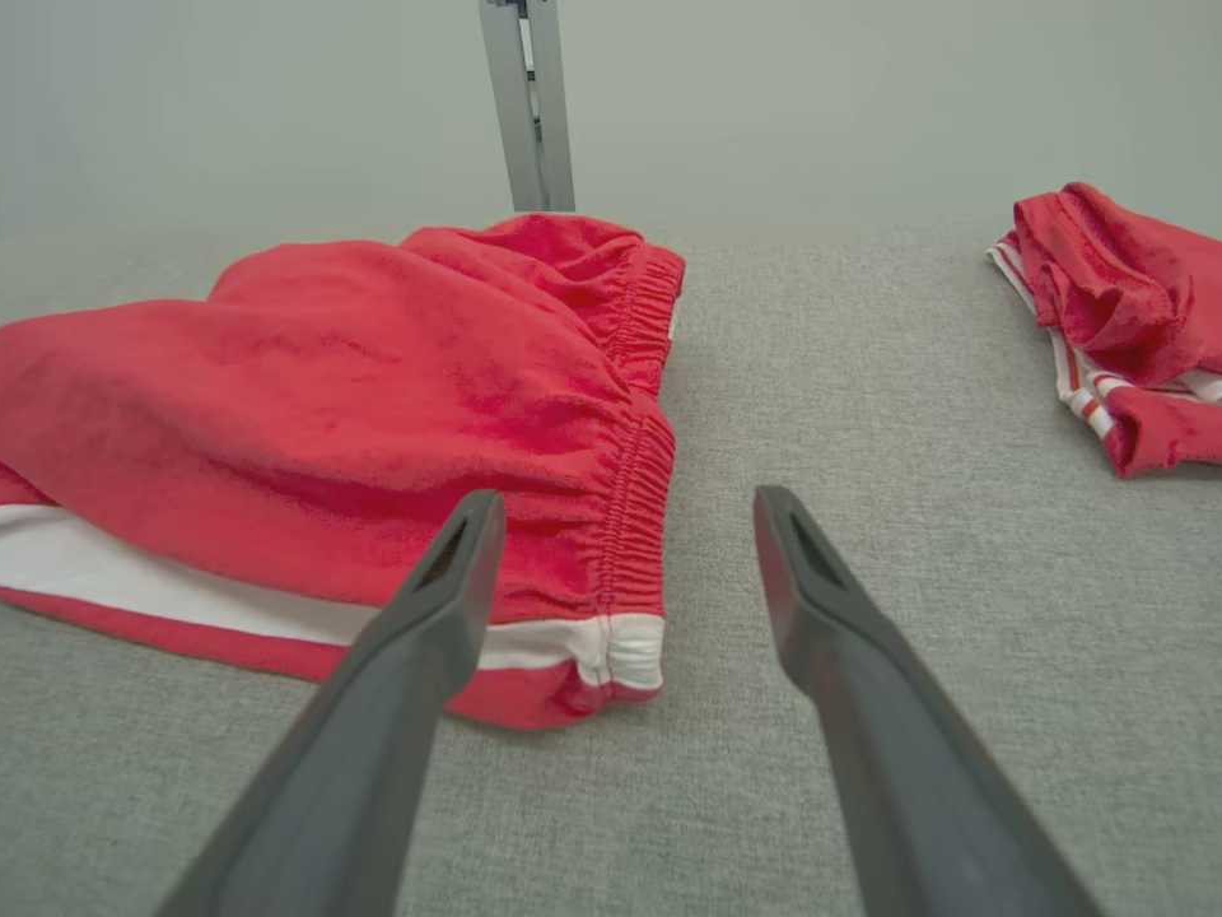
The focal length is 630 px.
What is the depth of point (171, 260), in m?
0.412
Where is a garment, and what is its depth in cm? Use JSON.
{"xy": [190, 466], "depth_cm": 18.6}
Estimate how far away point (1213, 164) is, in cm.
60.9
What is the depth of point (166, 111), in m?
0.759
